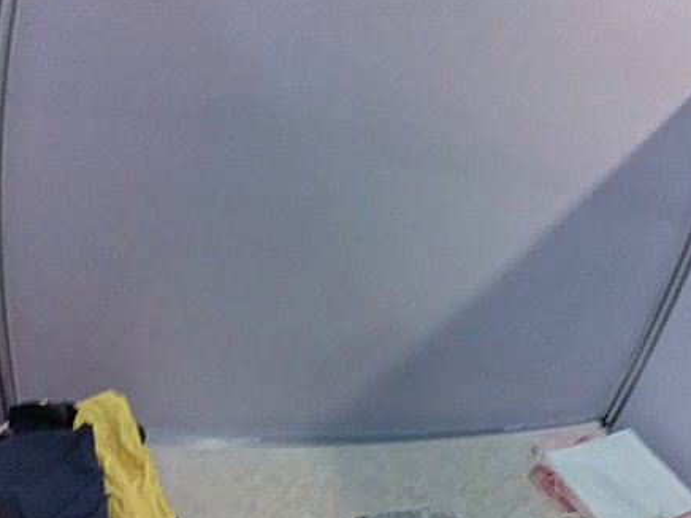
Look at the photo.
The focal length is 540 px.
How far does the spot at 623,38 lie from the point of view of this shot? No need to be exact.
71 centimeters.

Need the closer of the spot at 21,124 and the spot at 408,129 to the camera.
The spot at 21,124.

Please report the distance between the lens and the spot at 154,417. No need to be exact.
79 centimeters.

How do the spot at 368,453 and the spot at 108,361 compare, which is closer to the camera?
The spot at 108,361.

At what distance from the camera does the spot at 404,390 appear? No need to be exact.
89 centimeters.

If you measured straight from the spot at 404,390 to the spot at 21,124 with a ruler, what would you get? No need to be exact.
71 centimeters.

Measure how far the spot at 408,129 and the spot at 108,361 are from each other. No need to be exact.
54 centimeters.

